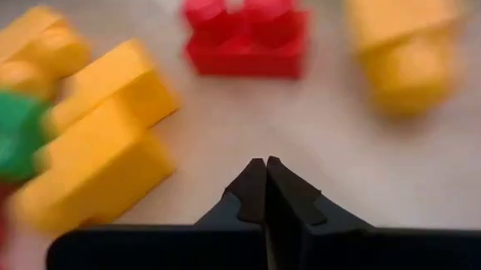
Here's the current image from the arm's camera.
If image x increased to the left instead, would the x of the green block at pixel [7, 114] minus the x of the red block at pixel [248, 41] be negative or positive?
Positive
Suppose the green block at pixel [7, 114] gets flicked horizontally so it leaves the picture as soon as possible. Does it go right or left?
Left
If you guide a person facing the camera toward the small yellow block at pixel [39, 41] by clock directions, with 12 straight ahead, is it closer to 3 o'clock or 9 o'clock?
3 o'clock
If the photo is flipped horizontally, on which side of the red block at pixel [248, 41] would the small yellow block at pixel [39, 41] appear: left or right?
Right
